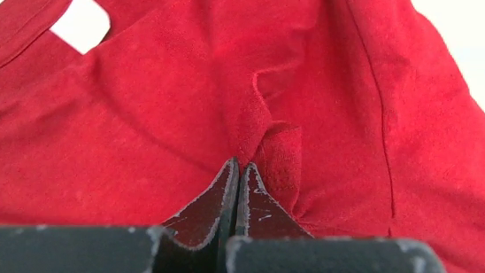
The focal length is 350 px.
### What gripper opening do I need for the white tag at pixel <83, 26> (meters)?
approx. 0.024 m

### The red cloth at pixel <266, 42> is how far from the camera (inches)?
approx. 7.5 in

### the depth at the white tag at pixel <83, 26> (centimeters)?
approx. 19.2 cm

